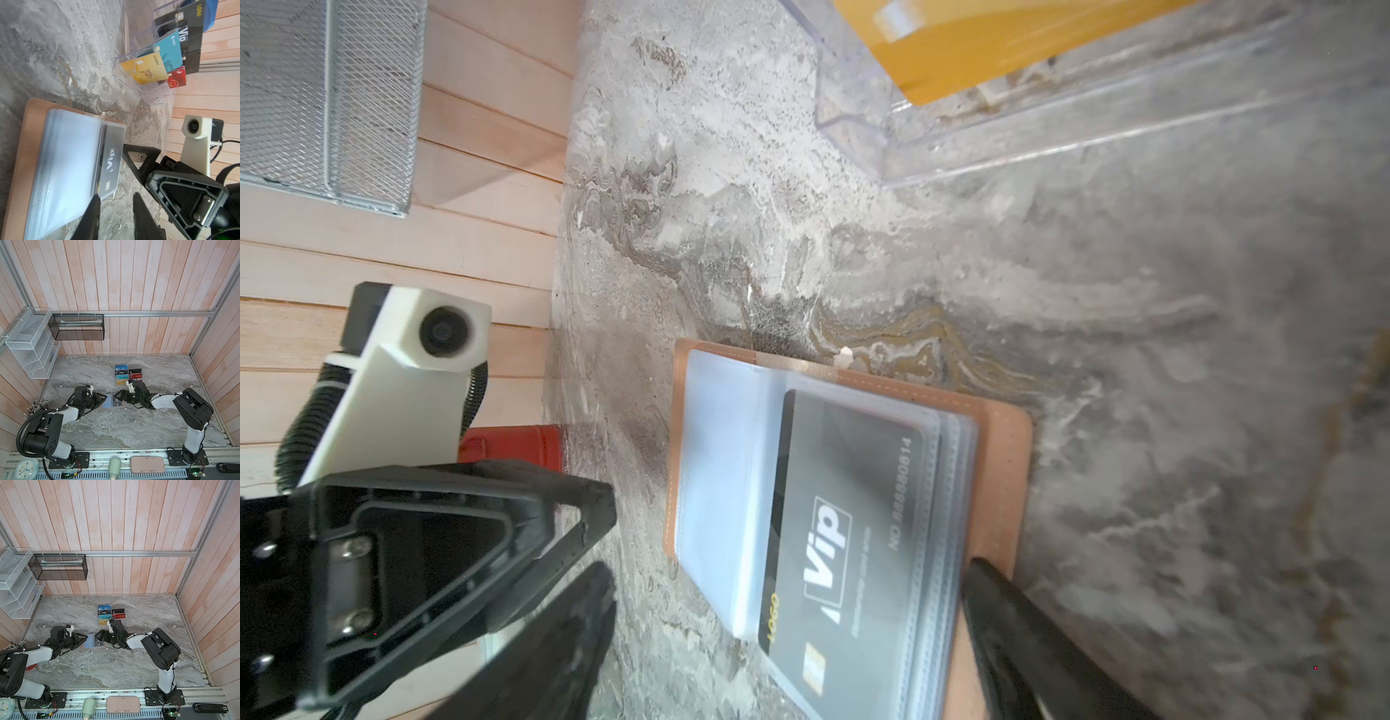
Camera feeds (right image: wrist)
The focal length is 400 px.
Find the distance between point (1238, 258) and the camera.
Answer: 7.0 centimeters
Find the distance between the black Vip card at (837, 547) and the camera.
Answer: 11.7 centimeters
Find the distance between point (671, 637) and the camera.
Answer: 21.8 centimeters
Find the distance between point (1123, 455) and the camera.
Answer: 8.0 centimeters
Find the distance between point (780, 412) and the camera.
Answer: 14.0 centimeters
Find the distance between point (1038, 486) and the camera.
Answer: 9.1 centimeters
